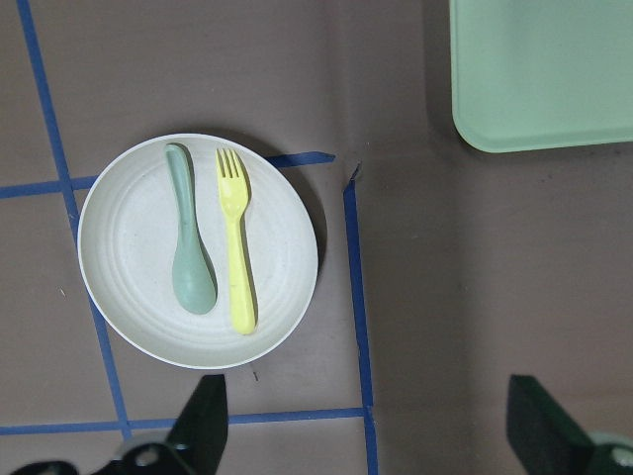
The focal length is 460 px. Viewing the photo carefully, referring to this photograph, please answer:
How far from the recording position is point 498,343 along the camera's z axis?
409mm

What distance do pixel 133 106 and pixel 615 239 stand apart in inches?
16.15

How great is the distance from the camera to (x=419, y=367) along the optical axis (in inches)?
16.54

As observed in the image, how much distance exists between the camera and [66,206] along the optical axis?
0.403 m

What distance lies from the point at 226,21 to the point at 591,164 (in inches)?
12.10

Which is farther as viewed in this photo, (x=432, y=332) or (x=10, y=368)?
(x=10, y=368)

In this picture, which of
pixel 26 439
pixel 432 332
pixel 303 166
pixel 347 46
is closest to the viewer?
pixel 347 46

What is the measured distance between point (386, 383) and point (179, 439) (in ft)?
1.127

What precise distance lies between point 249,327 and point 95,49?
259 millimetres

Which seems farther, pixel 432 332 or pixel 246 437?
pixel 246 437

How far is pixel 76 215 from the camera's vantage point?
0.405 metres

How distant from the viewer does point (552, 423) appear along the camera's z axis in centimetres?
11.1

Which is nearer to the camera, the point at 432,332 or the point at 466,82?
the point at 466,82

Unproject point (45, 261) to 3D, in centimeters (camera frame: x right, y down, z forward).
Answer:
(-25.3, 2.2, 41.8)

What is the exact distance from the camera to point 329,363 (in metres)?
0.426

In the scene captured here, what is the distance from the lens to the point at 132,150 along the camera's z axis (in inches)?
14.05

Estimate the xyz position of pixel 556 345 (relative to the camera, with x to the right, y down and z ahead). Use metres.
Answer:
(0.204, 0.096, 0.406)

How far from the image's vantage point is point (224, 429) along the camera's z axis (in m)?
0.140

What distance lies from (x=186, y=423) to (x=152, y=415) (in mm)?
388

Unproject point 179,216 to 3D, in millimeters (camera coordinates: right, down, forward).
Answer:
(-123, -18, 390)

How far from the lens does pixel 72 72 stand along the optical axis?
1.217ft

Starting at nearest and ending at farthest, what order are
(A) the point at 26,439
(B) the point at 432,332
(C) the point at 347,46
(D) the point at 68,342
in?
(C) the point at 347,46 → (B) the point at 432,332 → (D) the point at 68,342 → (A) the point at 26,439

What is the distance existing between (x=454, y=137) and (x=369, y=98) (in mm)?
74
